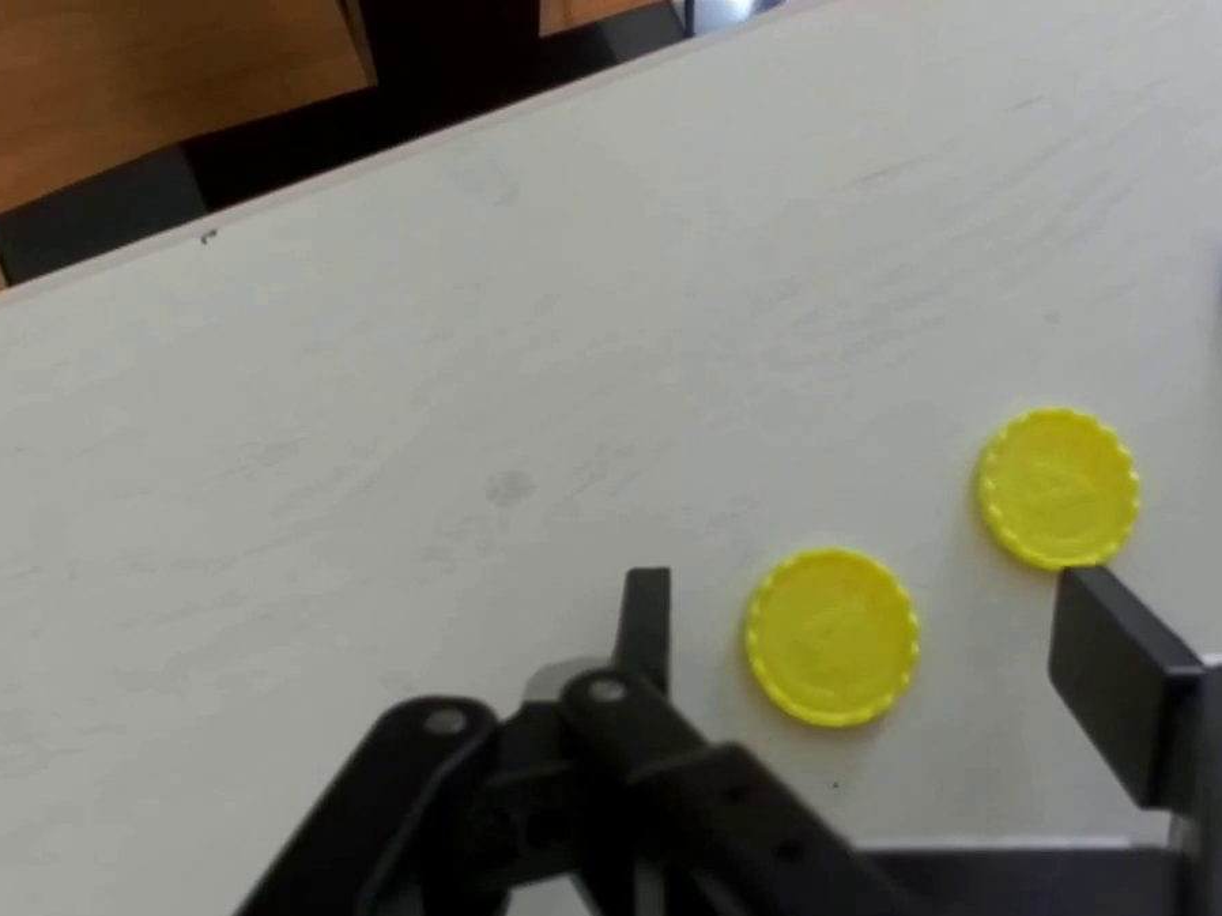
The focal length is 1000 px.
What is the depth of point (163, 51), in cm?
85.6
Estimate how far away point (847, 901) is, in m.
0.078
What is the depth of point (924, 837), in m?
0.182
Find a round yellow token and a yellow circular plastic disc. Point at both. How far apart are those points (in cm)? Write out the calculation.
Round yellow token: at (1059, 487), depth ~ 19.5 cm
Yellow circular plastic disc: at (829, 637), depth ~ 18.4 cm
Offset in the image plane ~ 5.4 cm
Depth offset = 19.5 - 18.4 = 1.1 cm
Straight-line distance = sqrt(offset in the image plane**2 + depth offset**2) = sqrt(5.4**2 + 1.1**2) = 5.5 cm
